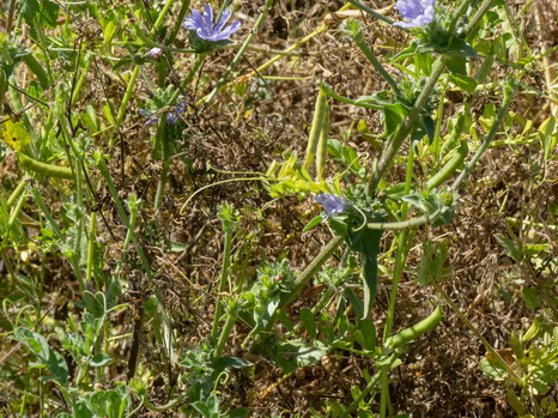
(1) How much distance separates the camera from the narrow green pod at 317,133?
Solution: 90.5 centimetres
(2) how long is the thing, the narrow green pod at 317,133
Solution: 5.7 centimetres
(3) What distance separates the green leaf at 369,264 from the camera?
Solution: 74.7 centimetres
